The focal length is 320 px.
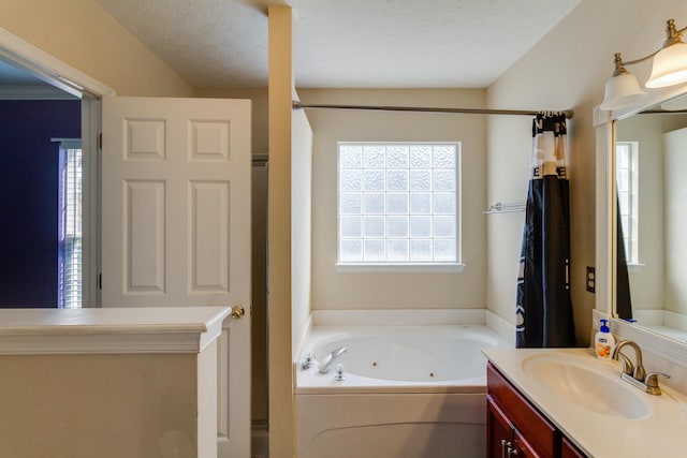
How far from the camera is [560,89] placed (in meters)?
1.71

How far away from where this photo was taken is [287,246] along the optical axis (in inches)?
63.5

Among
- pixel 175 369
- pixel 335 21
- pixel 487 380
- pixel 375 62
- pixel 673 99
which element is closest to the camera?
pixel 175 369

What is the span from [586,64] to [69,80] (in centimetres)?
241

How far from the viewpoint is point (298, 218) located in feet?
6.30

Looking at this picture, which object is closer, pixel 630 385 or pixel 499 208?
pixel 630 385

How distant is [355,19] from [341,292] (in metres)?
1.85

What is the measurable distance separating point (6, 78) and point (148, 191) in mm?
1555

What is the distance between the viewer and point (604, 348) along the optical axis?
1.33m

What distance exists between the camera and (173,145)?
171 centimetres

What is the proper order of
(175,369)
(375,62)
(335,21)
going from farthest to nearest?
1. (375,62)
2. (335,21)
3. (175,369)

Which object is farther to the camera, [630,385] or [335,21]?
[335,21]

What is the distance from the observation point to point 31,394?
0.71 m

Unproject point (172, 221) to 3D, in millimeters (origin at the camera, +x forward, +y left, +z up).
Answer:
(1695, 907, 40)

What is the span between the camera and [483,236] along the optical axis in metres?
2.59

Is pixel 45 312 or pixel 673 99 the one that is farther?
pixel 673 99

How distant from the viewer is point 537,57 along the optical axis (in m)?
1.92

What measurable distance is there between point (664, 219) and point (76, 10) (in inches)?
102

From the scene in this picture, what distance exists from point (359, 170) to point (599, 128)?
5.17 ft

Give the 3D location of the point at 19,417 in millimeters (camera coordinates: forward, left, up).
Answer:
(712, 721, -421)

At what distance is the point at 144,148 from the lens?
1.70 meters

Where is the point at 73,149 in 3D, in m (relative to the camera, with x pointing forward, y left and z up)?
(2.44, 2.06, 0.61)

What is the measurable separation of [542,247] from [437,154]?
1.24m
